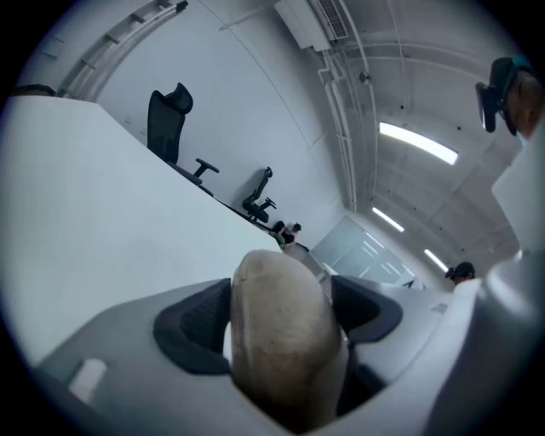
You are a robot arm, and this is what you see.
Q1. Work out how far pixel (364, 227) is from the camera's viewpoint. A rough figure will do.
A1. Maybe 4.4 meters.

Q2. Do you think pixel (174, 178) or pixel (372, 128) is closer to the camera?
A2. Pretty sure it's pixel (174, 178).

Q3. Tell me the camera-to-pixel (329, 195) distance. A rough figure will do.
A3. The depth is 3.8 meters.

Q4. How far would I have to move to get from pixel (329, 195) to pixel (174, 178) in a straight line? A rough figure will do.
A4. Around 4.0 meters, point to point.

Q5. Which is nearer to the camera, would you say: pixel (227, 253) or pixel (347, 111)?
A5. Pixel (227, 253), it seems.

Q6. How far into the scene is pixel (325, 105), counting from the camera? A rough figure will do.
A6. About 2.0 meters from the camera.

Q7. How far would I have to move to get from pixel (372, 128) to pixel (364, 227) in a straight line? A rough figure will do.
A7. Estimated: 3.5 meters.

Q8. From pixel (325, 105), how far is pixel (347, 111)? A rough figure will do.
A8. Around 0.4 meters.

